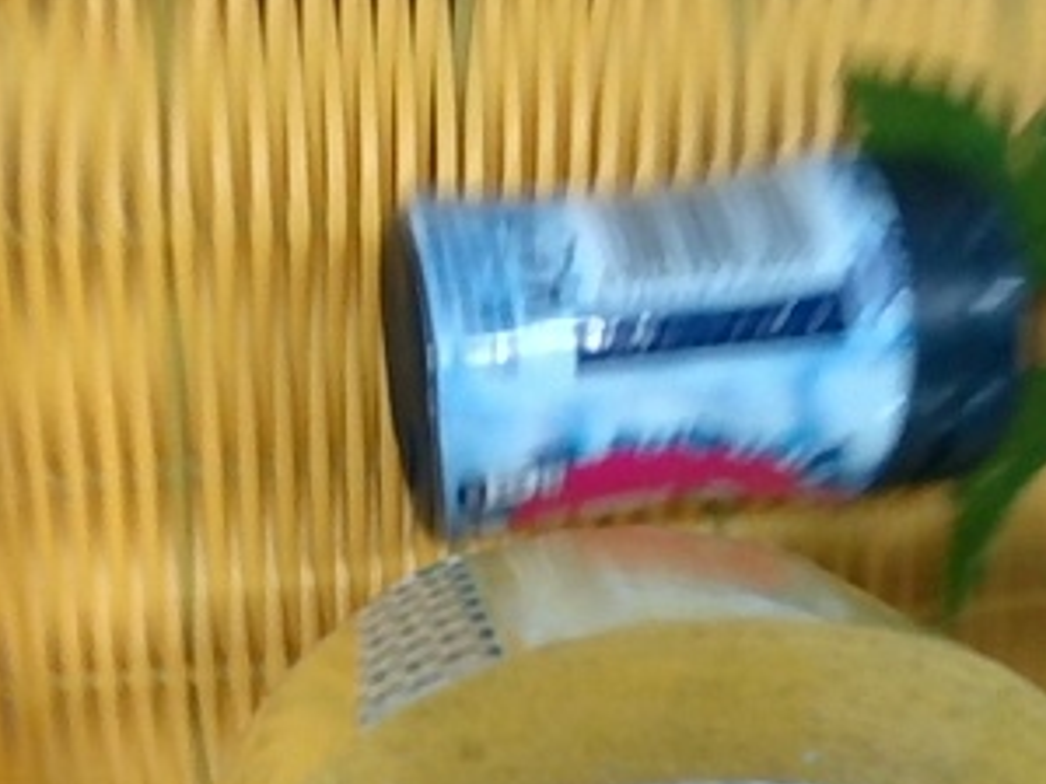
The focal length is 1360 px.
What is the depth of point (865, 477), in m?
0.179
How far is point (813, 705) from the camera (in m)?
0.114
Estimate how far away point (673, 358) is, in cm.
16.7
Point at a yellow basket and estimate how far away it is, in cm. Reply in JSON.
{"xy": [1, 54], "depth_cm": 20.0}
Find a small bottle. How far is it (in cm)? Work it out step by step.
Location: (802, 327)
Edges: (694, 187), (727, 496)
Size in the image = sqrt((727 - 694)^2 + (496 - 187)^2) = 311 px
Real size ≈ 4.0 cm
Distance = focal length * real size / size in the image = 1360 * 4.0 / 311 = 17.5 cm
